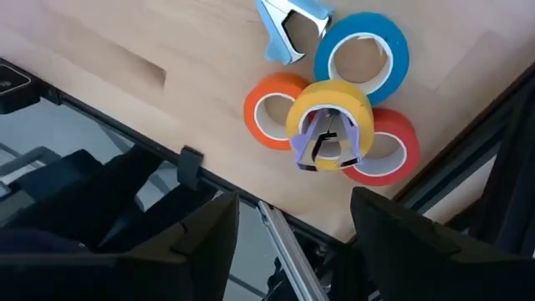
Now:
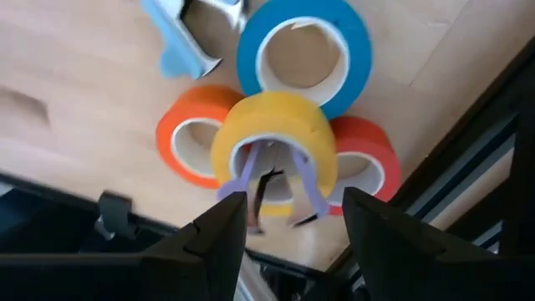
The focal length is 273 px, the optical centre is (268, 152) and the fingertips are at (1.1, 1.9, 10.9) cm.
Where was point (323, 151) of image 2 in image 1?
[366, 120]
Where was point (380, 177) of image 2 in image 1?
[404, 155]
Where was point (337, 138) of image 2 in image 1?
[375, 120]
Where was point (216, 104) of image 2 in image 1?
[294, 85]
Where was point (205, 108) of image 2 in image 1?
[286, 86]
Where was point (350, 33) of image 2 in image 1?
[396, 46]
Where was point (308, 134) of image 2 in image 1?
[357, 107]
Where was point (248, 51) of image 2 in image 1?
[324, 51]
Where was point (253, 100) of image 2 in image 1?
[322, 83]
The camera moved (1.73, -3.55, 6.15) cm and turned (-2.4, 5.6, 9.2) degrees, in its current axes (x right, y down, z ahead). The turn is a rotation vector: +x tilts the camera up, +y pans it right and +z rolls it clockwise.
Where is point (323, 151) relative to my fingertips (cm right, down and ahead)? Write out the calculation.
Same point in image 1: (366, 120)
Lens distortion: small
Without the rotation = (366, 120) rotated by (2.4, -5.6, -9.2) degrees = (330, 97)
Disparity in y = 97 - 151 = -54 px
Pixels from centre = 97 - 152 = -55 px
Depth = (focal length * move down - pixels from centre * move ahead) / disparity = (273 * (-3.55) - (-55) * 6.15) / (-54) = (-969.15 - (-338.25)) / (-54) = -630.9 / (-54) = 11.7 cm
Right of the camera = (x - centre x) * depth / focal length = (323 - 268) * 11.7 / 273 = 2.4 cm
Down from the camera = (y - centre y) * depth / focal length = (151 - 152) * 11.7 / 273 = 0.0 cm
From the fingertips = (right, down, depth) - fingertips = (2.4, 0.0, 11.7) - (1.1, 1.9, 10.9) = (1.3, -1.9, 0.8) cm
Would closing now pinch that exact spot? maybe
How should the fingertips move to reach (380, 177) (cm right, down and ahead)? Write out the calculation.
Same point in image 1: (404, 155)
Lens distortion: small
Without the rotation = (404, 155) rotated by (2.4, -5.6, -9.2) degrees = (370, 125)
Disparity in y = 125 - 177 = -52 px
Pixels from centre = 125 - 152 = -27 px
Depth = (focal length * move down - pixels from centre * move ahead) / disparity = (273 * (-3.55) - (-27) * 6.15) / (-52) = (-969.15 - (-166.05)) / (-52) = -803.1 / (-52) = 15.4 cm
Right of the camera = (x - centre x) * depth / focal length = (380 - 268) * 15.4 / 273 = 6.3 cm
Down from the camera = (y - centre y) * depth / focal length = (177 - 152) * 15.4 / 273 = 1.4 cm
From the fingertips = (right, down, depth) - fingertips = (6.3, 1.4, 15.4) - (1.1, 1.9, 10.9) = (5.2, -0.5, 4.5) cm
Would closing now pinch that exact spot? no
